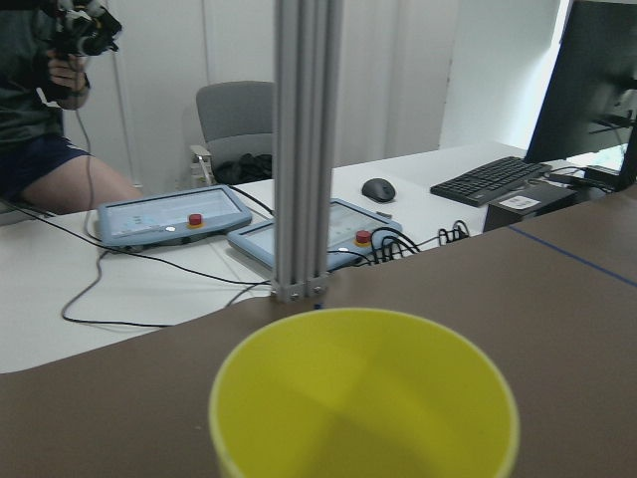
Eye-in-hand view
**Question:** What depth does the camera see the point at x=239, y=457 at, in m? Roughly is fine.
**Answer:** Roughly 0.14 m.

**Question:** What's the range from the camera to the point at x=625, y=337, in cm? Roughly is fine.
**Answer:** Roughly 51 cm.

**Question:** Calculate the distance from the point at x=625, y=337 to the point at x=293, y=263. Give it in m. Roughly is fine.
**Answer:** About 0.38 m, straight-line.

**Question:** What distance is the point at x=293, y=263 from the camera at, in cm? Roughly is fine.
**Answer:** That's 54 cm.

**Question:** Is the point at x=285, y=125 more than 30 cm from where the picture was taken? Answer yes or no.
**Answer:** yes

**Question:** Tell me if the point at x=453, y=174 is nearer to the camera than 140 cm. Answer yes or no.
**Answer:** yes

